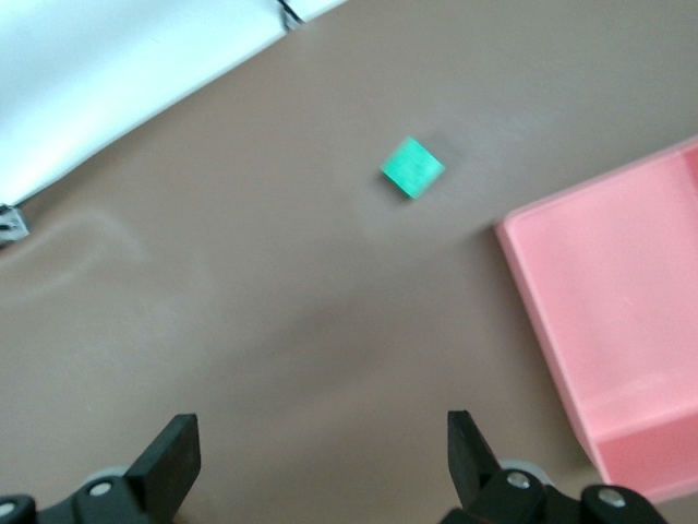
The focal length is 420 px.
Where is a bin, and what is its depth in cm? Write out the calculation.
Location: (623, 318)
Opposite edges: (597, 178), (597, 468)
Apparent size = 468 − 178 = 290 px
Actual size ≈ 31.6 cm
Depth = focal length × actual size / apparent size = 420 × 31.6 / 290 = 45.8 cm
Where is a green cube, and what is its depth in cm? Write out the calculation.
Location: (411, 167)
Opposite edges: (394, 152), (430, 185)
Apparent size = √((430 − 394)² + (185 − 152)²) = 49 px
Actual size ≈ 5.4 cm
Depth = focal length × actual size / apparent size = 420 × 5.4 / 49 = 46.3 cm
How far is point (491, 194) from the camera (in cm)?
50.0
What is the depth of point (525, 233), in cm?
50.1
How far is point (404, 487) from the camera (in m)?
0.559
